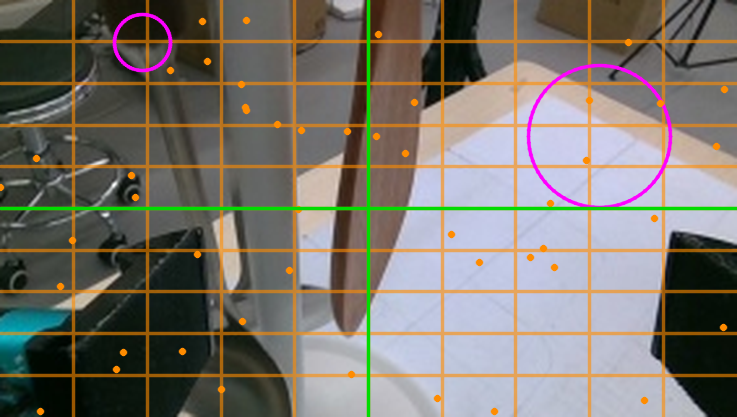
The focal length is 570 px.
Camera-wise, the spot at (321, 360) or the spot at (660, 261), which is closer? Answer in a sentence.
Between the spot at (321, 360) and the spot at (660, 261), the one that comes first in depth is the spot at (321, 360).

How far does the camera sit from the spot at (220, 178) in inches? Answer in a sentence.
The z-distance from the camera to the spot at (220, 178) is 60.2 inches.

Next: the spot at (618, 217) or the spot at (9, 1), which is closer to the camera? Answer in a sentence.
Of the spot at (9, 1) and the spot at (618, 217), the one nearer the lens is the spot at (618, 217).

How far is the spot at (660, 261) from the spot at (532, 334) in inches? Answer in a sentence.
A string stretched from the spot at (660, 261) to the spot at (532, 334) would measure 6.4 inches.

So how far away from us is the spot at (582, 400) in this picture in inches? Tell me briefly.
The spot at (582, 400) sits 15.8 inches from the camera.

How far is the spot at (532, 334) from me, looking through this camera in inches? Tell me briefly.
The depth of the spot at (532, 334) is 17.3 inches.

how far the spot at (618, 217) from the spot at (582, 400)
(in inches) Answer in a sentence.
The 3D distance between the spot at (618, 217) and the spot at (582, 400) comes to 8.7 inches.

